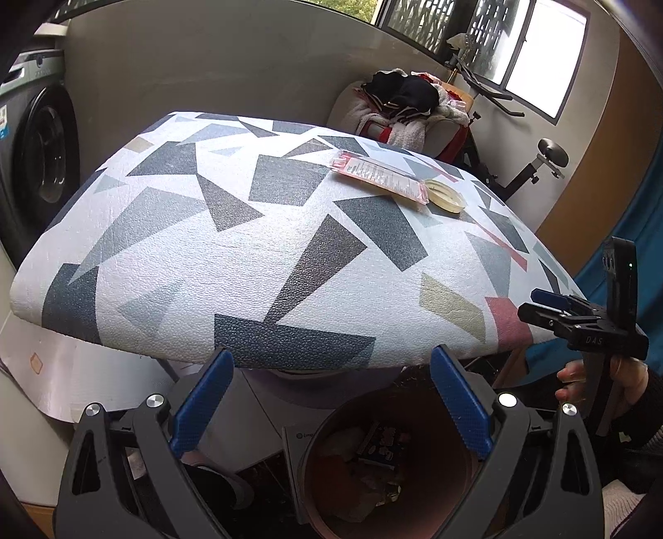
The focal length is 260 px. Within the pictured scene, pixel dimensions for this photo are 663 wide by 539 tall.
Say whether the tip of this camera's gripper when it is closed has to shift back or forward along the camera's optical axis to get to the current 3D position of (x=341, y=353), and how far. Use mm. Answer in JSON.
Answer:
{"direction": "forward", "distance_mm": 48}

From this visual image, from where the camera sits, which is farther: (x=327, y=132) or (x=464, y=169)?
(x=464, y=169)

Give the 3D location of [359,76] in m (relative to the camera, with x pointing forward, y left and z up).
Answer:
(1.086, -0.163, 1.098)

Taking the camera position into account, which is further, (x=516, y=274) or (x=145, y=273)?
(x=516, y=274)

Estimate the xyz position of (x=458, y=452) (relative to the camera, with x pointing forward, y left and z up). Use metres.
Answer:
(0.285, -0.199, -0.273)

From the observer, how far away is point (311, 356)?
17.1 cm

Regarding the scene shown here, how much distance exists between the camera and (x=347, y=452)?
36.7cm

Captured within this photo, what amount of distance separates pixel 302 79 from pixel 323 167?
3.258ft

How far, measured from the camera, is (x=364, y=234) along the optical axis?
0.907 ft

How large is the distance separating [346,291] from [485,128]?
1.834 metres

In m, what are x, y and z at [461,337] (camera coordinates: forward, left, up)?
(0.213, -0.124, -0.058)

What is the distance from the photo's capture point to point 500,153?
4.165 feet

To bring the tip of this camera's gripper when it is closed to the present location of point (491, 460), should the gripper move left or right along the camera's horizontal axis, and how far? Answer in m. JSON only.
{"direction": "right", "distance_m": 0.042}

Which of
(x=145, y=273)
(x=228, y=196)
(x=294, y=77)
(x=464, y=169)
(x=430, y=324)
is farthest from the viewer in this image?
(x=464, y=169)

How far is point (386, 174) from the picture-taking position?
394mm

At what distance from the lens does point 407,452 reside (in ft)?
1.242

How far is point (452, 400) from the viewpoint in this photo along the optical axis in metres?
0.087

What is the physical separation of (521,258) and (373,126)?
3.164 ft

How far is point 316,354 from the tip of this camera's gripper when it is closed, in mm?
48

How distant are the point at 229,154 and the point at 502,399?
0.422 meters

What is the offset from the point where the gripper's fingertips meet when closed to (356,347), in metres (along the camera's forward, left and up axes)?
(0.053, -0.021, -0.018)

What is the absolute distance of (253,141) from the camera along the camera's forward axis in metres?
0.399

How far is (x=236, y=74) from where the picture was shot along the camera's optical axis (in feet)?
2.596

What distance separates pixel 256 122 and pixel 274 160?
0.767 ft

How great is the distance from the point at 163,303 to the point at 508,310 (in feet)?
1.169

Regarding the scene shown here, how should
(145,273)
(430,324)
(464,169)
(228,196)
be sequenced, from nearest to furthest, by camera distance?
(145,273) < (430,324) < (228,196) < (464,169)
